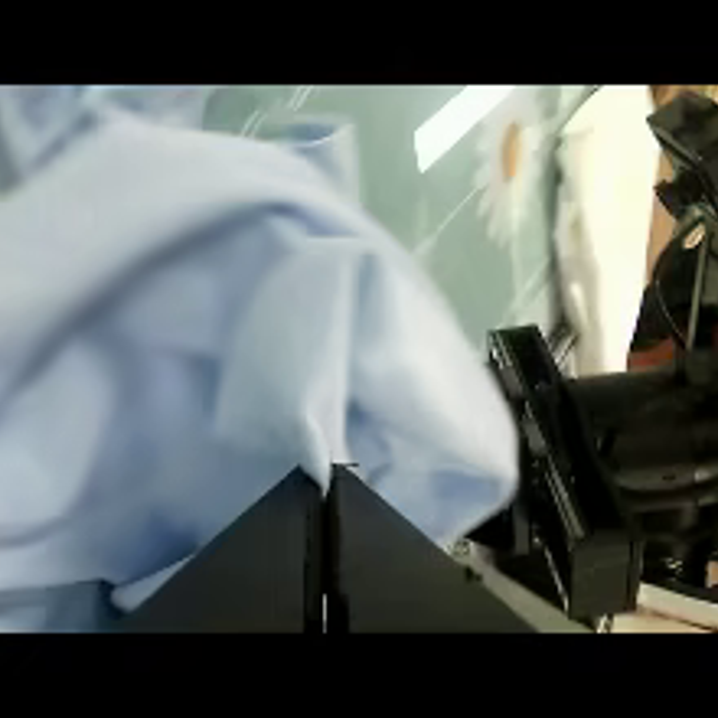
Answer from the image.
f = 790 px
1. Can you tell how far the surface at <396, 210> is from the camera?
42 centimeters
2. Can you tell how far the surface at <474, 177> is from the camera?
50 centimeters
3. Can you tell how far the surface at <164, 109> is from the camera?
27 centimeters
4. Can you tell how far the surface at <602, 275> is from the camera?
66 centimeters
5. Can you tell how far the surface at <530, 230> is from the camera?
59 centimeters
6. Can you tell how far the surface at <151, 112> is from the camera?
26 centimeters
